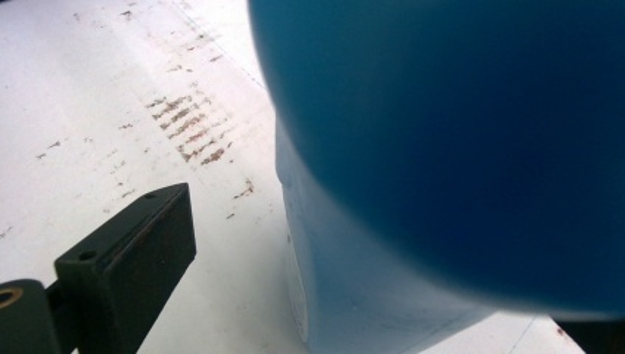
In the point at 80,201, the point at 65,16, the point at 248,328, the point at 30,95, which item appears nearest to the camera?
the point at 248,328

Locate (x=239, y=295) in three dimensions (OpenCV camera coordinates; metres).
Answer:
(-0.037, 0.061, 0.165)

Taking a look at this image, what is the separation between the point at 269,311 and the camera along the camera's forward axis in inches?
6.35

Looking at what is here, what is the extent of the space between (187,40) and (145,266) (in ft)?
0.81

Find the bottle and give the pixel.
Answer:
[457,148]

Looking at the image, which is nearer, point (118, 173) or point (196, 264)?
point (196, 264)

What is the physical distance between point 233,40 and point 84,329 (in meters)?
0.26

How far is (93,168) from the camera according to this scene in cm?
19.9

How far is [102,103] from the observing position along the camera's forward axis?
22.7 cm

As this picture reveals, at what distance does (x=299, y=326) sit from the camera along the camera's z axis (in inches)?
6.26

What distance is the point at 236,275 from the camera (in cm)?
17.0

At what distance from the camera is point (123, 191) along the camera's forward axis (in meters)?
0.19

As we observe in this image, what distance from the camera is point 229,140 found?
214mm

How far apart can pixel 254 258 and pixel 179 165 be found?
79mm

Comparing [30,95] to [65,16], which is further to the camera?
[65,16]

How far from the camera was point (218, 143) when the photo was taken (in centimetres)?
21.3

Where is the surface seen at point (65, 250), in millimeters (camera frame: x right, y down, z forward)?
(-134, 39, 173)
